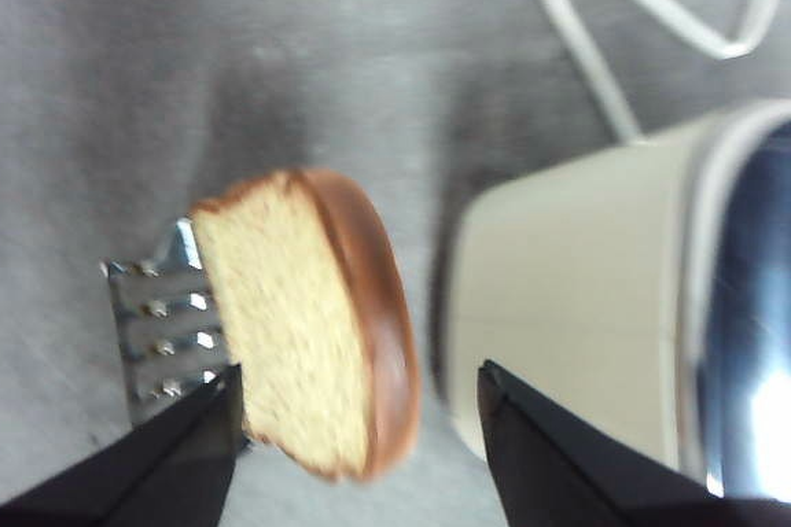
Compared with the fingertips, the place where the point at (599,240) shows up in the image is higher.
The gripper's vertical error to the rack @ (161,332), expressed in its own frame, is 6.7 centimetres down.
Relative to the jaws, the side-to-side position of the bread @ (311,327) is 1.7 centimetres to the left.
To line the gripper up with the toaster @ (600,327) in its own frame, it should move 7.7 centimetres to the right and 2.3 centimetres down.
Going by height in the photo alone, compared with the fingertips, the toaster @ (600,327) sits higher.
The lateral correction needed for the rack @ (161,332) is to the left.
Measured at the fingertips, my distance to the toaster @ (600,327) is 11.3 centimetres.
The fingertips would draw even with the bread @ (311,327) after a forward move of 7.1 centimetres.
